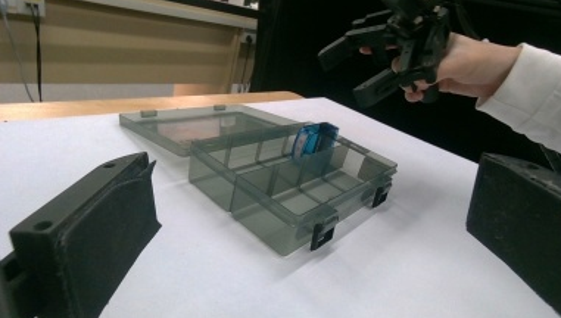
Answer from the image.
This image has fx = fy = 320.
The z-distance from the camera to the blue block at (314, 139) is 38.6 cm.
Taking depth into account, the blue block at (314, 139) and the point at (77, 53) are 137.3 cm apart.
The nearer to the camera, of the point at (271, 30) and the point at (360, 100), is the point at (360, 100).
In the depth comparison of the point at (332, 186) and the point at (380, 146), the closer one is the point at (332, 186).
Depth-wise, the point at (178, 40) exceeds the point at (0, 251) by 136.3 cm.
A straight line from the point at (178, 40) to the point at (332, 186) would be 144.9 cm long.
